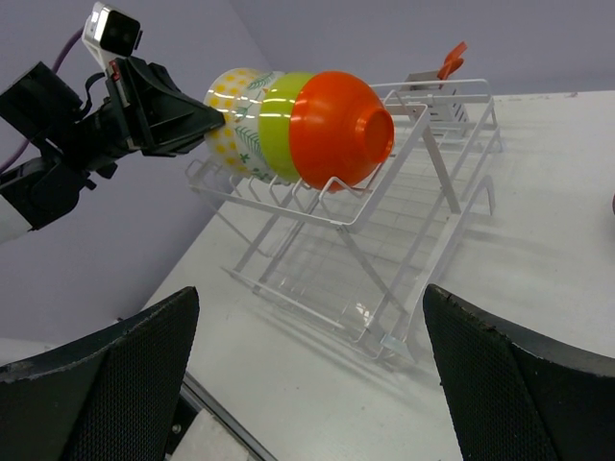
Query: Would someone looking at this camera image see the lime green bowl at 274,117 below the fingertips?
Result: No
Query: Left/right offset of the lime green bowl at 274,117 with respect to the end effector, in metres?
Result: Left 0.036 metres
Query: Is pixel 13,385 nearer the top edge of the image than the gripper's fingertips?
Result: No
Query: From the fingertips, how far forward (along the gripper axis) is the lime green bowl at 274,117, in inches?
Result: 8.5 inches
